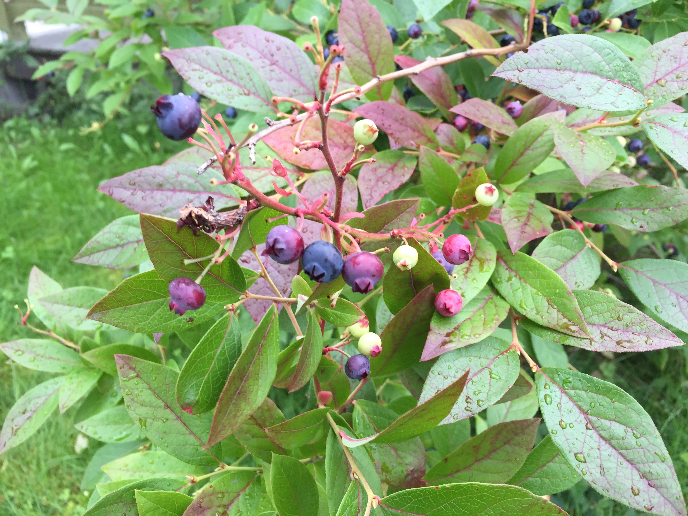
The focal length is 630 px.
The true width of the pink-tinged leaf near (611,326) is 2.7 cm.
The true width of the ripe blue blueberry near (177,115) is 1.5 cm.
The true width of the green leaf near (578,73) is 2.5 cm.
